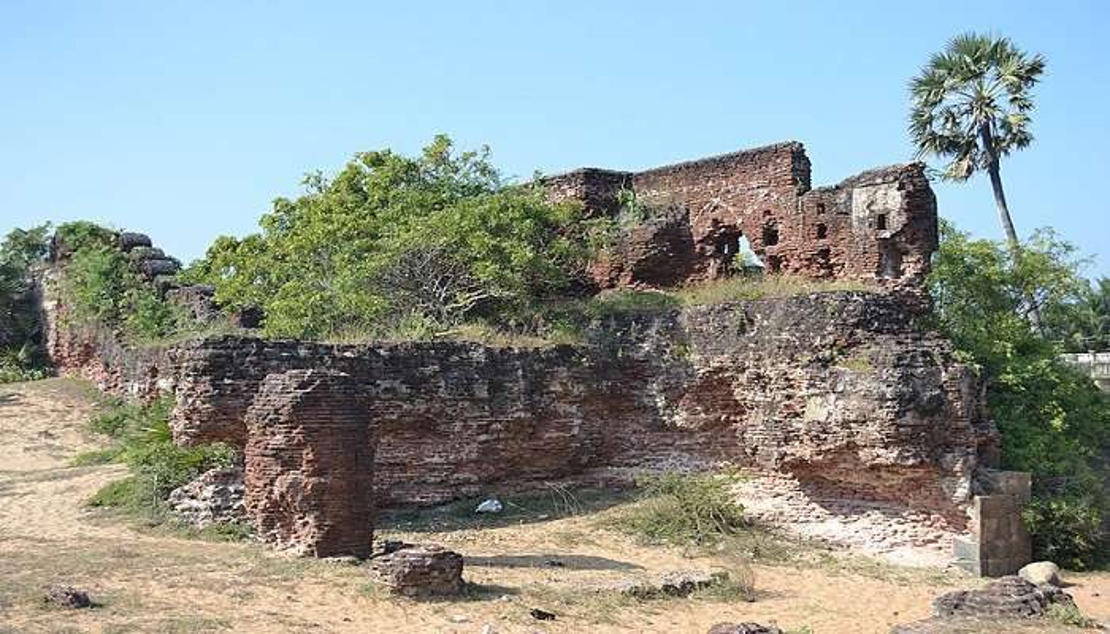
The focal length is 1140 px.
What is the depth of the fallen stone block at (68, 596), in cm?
875.4
